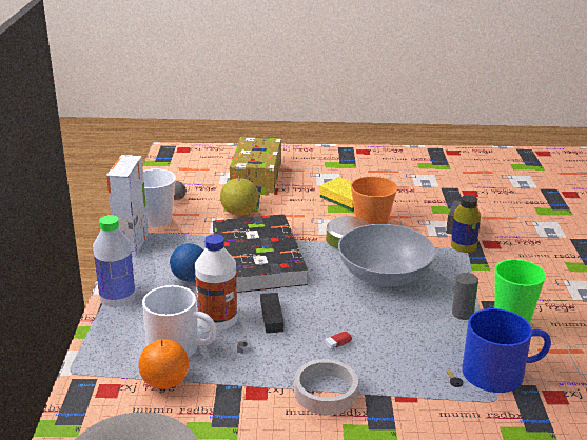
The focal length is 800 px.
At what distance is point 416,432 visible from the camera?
1.088 m

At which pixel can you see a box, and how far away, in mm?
(257, 162), 1691 mm

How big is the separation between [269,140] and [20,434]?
0.825 metres

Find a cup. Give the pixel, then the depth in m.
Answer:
(159, 196), 1.531 m

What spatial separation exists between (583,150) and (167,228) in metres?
1.025

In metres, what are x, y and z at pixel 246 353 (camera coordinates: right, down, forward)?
(-0.073, 0.204, 1.229)

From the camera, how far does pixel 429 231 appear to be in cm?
157.0

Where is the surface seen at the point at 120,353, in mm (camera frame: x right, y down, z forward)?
(-265, 204, 1226)

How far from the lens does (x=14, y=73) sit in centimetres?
160.7

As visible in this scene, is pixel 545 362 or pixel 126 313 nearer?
pixel 545 362

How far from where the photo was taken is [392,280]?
1.340m

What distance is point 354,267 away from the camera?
135.3 cm

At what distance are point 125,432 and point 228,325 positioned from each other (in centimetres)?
27.0

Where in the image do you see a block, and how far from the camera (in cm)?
(272,313), 129.1 cm

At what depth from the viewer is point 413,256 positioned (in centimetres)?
144.7

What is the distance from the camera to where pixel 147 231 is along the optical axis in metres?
1.535

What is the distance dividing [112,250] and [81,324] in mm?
132

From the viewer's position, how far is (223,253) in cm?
123.9
